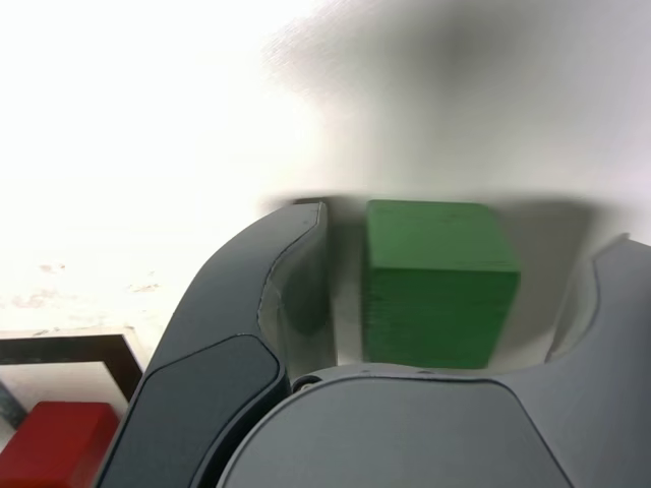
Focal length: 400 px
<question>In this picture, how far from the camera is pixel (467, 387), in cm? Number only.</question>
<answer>5.8</answer>
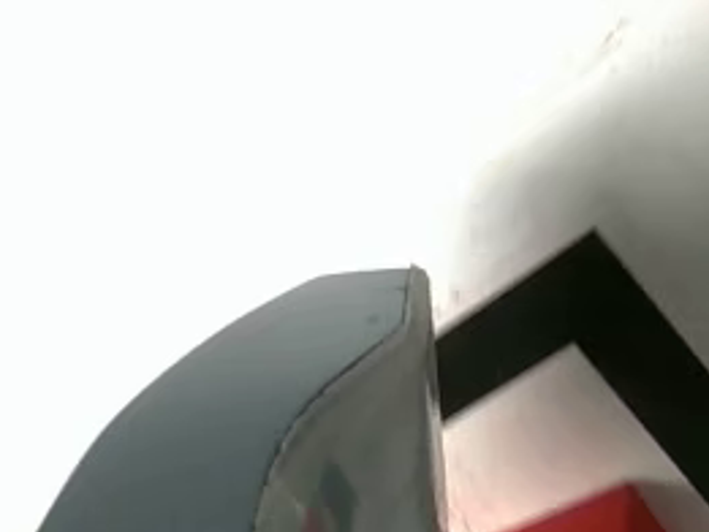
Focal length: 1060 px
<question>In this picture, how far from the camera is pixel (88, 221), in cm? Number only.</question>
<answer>22.2</answer>
